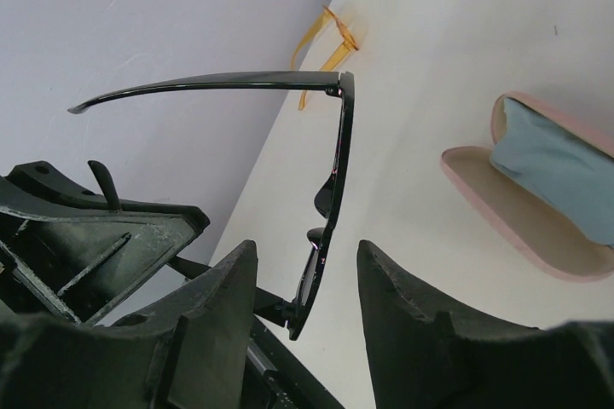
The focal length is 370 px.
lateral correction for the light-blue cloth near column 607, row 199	Right 8in
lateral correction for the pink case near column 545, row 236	Right 7in
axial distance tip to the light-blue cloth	3in
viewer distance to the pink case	10in
